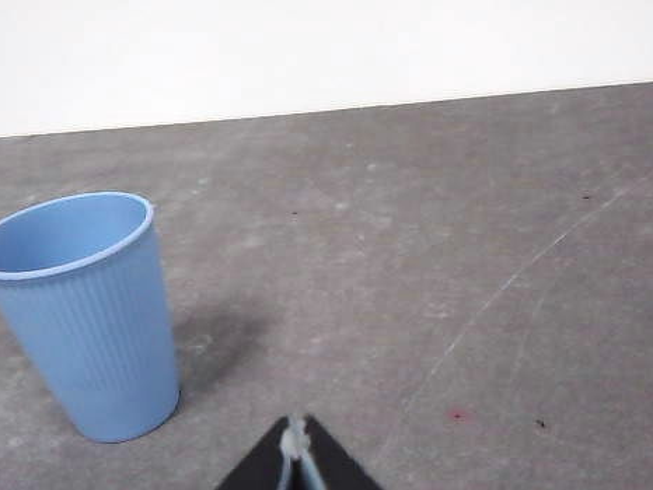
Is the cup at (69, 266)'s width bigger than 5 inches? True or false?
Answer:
False.
